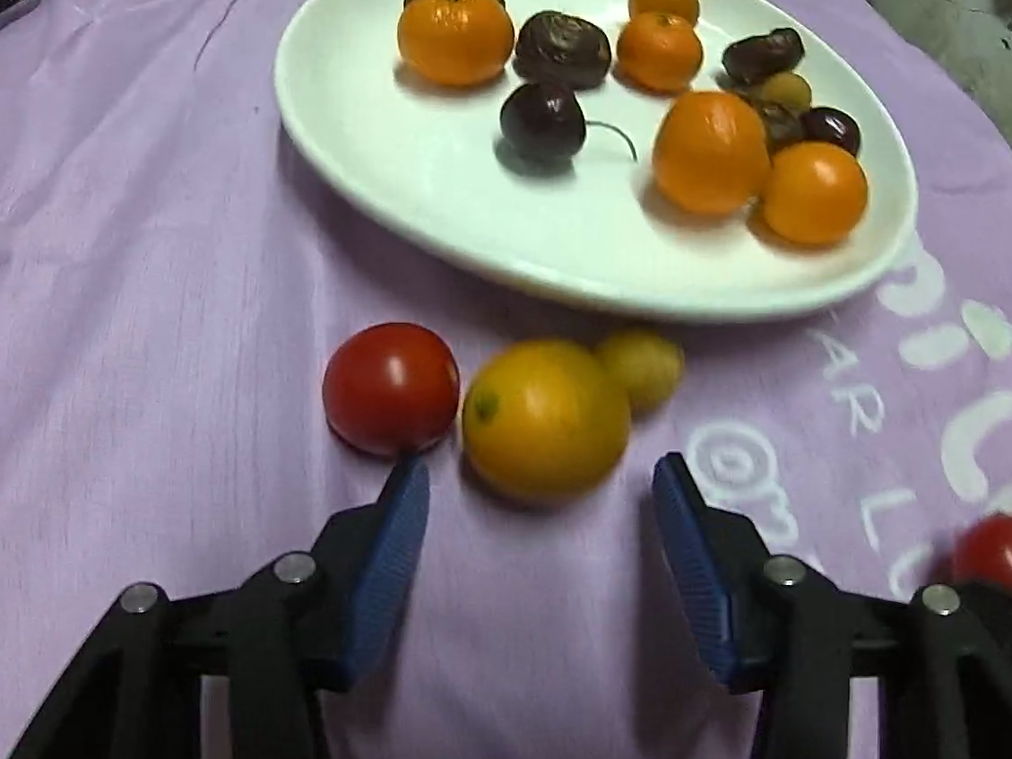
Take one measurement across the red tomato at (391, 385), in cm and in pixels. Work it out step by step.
Actual span ≈ 3.0 cm
Endpoints: (391, 322), (391, 459)
Apparent span = 459 − 322 = 137 px
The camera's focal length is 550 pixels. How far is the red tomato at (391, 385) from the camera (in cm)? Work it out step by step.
Depth = focal length × actual span / apparent span = 550 × 3.0 / 137 = 12.0 cm
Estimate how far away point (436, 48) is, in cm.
18.0
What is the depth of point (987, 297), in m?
0.193
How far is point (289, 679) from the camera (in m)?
0.052
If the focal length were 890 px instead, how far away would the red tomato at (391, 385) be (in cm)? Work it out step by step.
Depth = focal length × actual span / apparent span = 890 × 3.0 / 137 = 19.5 cm
